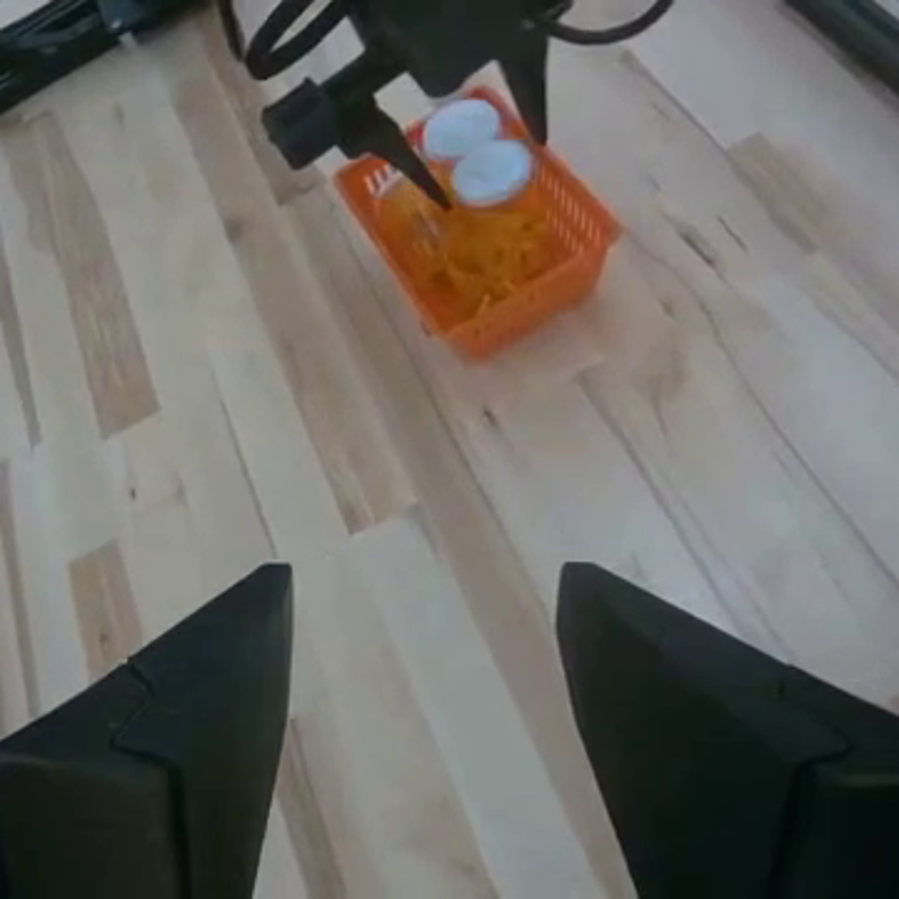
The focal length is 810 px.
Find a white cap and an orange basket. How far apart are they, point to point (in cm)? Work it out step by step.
White cap: at (493, 171), depth ≈ 44.6 cm
Orange basket: at (583, 225), depth ≈ 45.7 cm
Difference in the image plane ≈ 5.9 cm
Depth difference = 45.7 - 44.6 = 1.1 cm
Total distance = sqrt(difference in the image plane^2 + depth difference^2) = sqrt(5.9^2 + 1.1^2) = 6.0 cm
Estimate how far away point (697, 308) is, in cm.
45.4
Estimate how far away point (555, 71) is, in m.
0.560
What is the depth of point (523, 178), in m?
0.436
